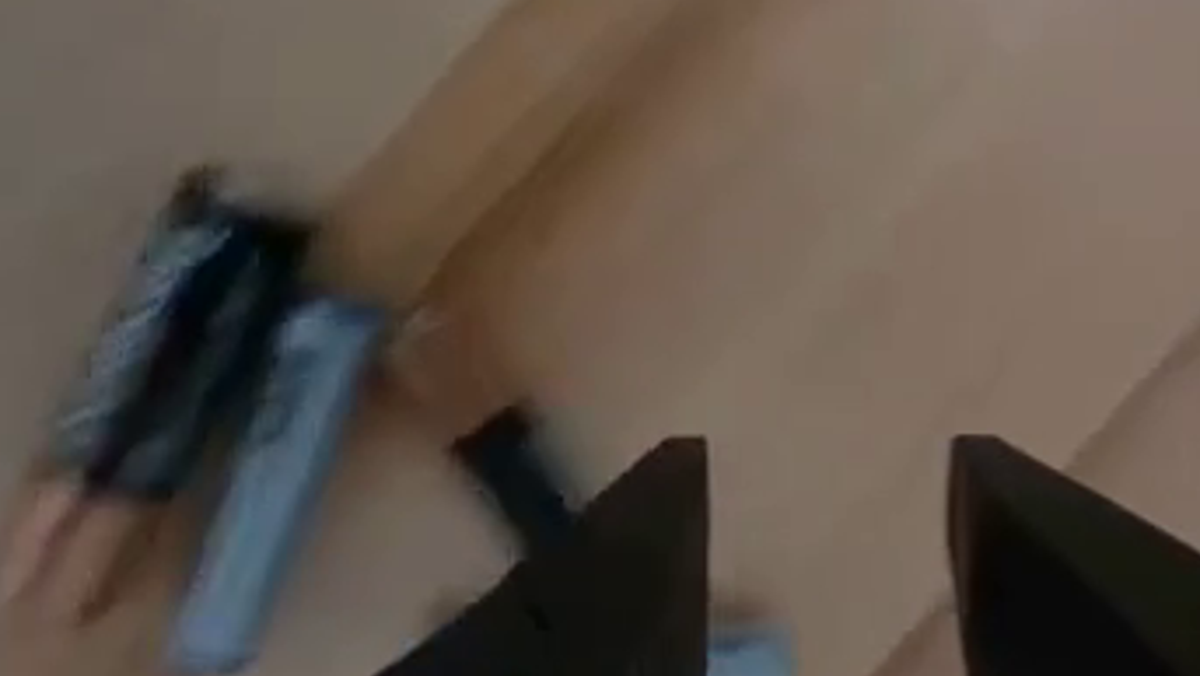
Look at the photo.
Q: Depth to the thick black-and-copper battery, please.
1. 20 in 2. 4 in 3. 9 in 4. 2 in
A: 2.
